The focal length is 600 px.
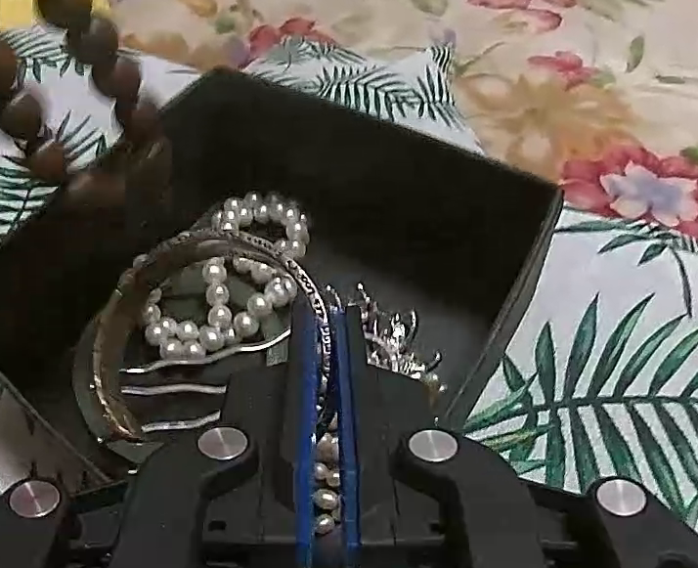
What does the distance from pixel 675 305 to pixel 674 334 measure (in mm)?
11

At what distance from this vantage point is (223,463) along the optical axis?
3.17 inches

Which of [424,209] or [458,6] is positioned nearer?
[424,209]

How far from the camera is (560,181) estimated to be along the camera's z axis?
0.611 m

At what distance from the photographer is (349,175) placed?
194 millimetres

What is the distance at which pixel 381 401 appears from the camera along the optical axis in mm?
97

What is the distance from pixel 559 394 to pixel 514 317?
5.0 cm

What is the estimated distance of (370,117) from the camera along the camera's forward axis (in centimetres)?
17.7

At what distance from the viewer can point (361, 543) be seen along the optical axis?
7.4 centimetres

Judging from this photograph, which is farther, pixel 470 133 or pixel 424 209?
pixel 470 133

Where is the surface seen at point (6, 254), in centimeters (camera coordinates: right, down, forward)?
(-9.9, -0.5, 15.5)

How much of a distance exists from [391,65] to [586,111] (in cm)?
26.4

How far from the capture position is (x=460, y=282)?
0.627 ft

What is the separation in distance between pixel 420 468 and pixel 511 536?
17mm

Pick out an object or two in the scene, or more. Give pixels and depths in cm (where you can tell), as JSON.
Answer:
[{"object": "black box", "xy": [388, 153], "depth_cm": 18.1}, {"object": "silver bangle", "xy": [109, 383]}, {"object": "bead bracelet", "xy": [65, 26]}]

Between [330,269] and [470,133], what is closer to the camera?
[330,269]

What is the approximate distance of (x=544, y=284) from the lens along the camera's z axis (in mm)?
205

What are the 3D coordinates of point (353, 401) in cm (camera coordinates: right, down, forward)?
(0.1, 1.9, 9.6)
